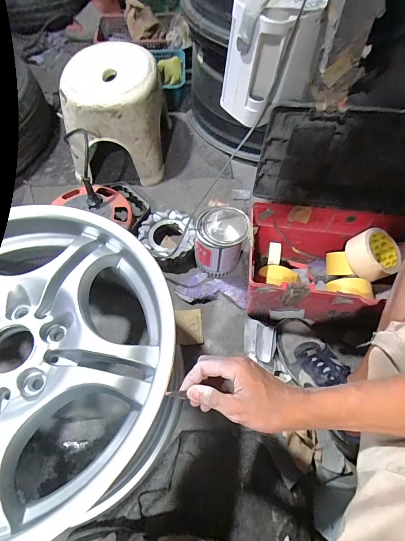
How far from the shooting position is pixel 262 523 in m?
0.498

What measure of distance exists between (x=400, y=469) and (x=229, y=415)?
0.171 meters

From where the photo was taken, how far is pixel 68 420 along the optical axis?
0.565 meters

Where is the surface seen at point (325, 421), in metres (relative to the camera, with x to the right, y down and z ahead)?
(0.128, 0.157, 0.327)

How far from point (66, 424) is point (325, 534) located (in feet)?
1.490

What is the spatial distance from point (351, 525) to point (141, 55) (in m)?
0.929

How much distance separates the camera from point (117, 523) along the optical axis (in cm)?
48.7

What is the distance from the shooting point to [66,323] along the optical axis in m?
0.468

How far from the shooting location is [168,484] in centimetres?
52.0

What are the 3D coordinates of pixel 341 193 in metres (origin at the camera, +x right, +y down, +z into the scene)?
(0.283, -0.157, 0.639)

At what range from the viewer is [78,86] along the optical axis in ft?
2.313

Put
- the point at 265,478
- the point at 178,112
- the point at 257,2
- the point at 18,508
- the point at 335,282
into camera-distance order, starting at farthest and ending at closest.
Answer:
the point at 178,112 → the point at 335,282 → the point at 265,478 → the point at 257,2 → the point at 18,508

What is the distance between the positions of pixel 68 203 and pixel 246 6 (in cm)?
50.3

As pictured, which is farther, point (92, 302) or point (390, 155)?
point (92, 302)

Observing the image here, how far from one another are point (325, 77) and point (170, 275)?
0.470 m

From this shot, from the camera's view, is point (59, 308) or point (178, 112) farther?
point (178, 112)

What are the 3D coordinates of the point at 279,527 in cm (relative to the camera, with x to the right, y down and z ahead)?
(12.2, 40.8, 50.2)

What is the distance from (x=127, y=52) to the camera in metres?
0.766

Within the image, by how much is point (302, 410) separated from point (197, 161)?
733mm

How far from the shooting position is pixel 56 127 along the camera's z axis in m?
0.957

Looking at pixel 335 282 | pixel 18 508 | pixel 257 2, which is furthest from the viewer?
pixel 335 282

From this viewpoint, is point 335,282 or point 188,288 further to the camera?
point 188,288

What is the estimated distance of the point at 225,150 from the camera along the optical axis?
91.4 centimetres
